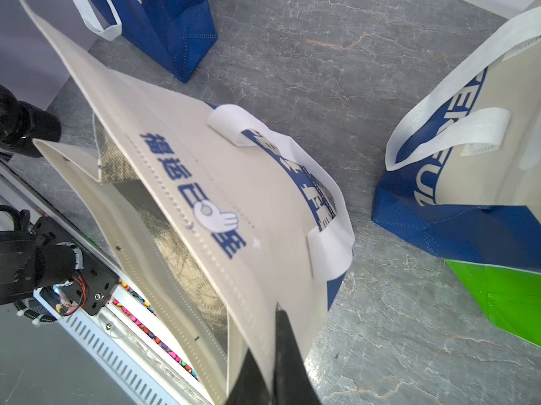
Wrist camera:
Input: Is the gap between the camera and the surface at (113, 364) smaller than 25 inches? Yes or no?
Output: yes
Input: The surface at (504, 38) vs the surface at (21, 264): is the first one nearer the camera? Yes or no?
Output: yes
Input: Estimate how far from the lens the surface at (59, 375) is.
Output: 15.4 inches
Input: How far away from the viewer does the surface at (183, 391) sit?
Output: 14.4 inches
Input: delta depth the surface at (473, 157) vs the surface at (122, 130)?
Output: 3.8 inches
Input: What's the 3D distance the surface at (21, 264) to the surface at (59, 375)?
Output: 8.5 inches
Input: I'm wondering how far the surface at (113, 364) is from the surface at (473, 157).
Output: 21.5 inches
